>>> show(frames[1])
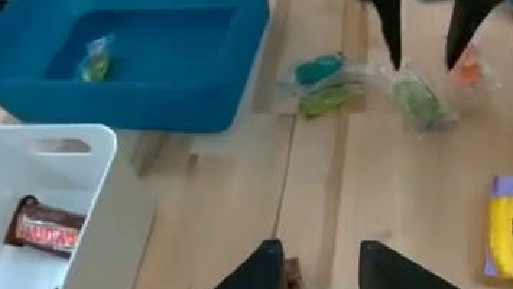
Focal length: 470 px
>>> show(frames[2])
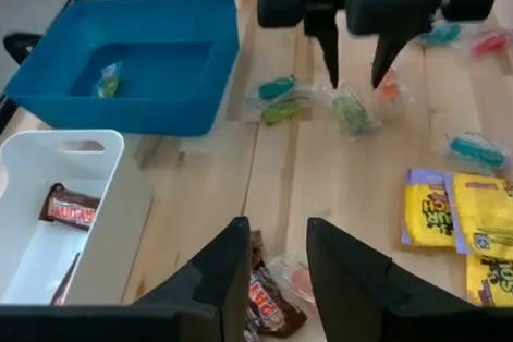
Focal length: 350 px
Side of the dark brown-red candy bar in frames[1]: left.
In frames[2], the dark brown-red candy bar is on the left.
